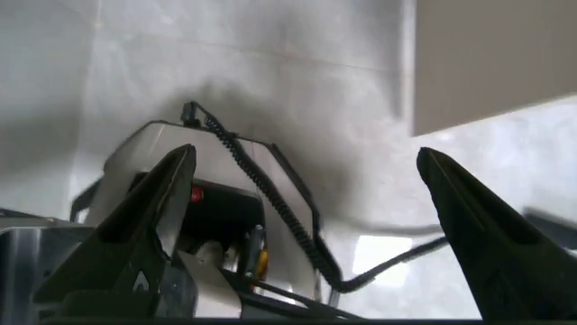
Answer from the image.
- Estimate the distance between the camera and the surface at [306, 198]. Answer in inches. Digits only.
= 21.1
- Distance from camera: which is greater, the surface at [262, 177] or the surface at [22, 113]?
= surface at [22, 113]
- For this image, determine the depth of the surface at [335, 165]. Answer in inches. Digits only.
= 29.6
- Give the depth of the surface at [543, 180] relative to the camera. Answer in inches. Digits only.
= 26.5
